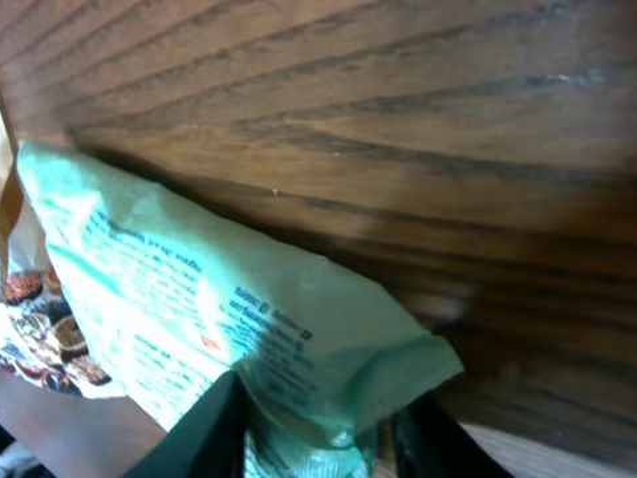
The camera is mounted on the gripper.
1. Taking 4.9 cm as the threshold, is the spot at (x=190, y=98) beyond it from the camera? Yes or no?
Yes.
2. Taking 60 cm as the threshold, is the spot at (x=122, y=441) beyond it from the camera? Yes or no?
No.
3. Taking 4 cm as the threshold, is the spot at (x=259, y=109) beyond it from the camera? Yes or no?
Yes.
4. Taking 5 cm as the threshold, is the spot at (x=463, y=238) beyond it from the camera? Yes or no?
Yes.
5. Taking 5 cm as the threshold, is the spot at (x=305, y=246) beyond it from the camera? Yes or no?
Yes.
